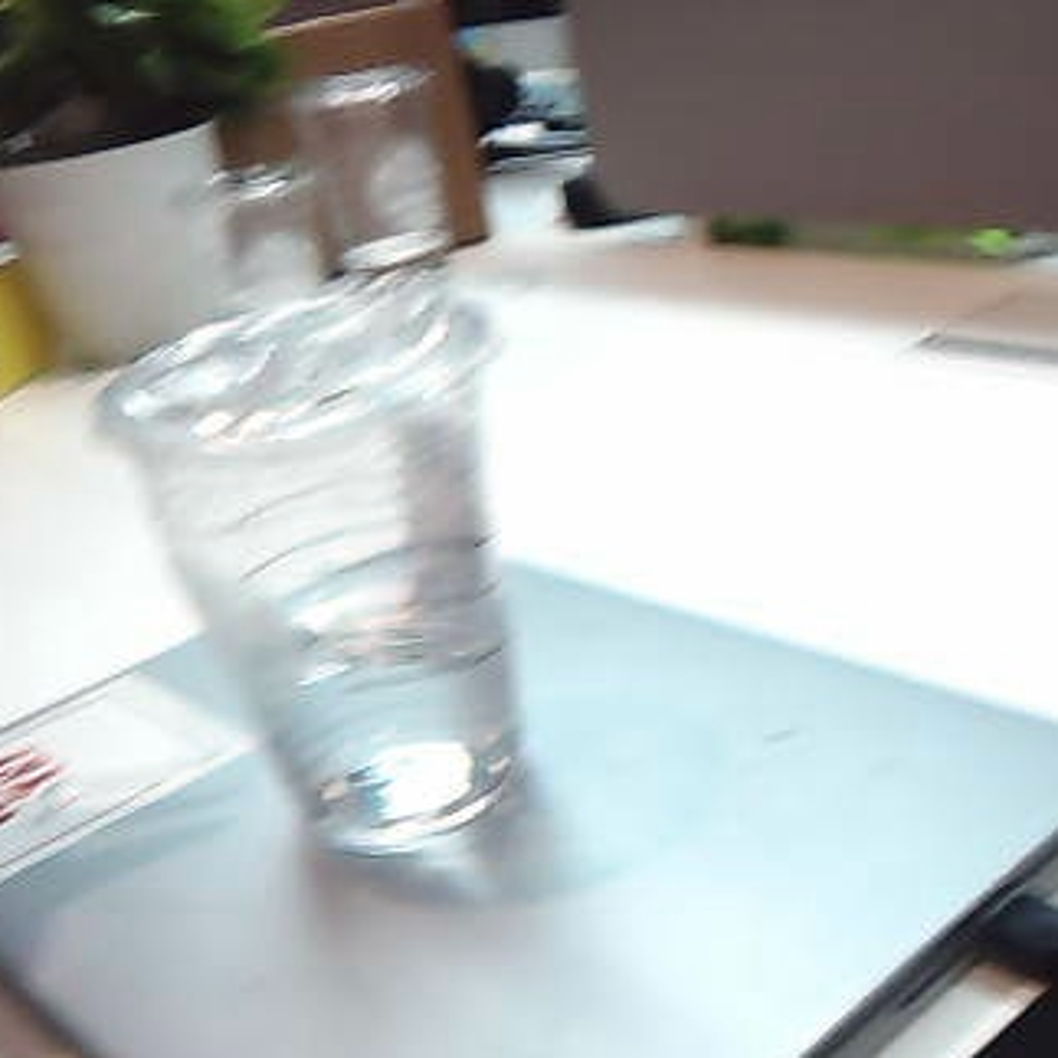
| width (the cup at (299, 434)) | 7.5 cm |
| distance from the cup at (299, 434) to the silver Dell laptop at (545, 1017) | 13.9 cm |
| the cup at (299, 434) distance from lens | 32.8 cm |
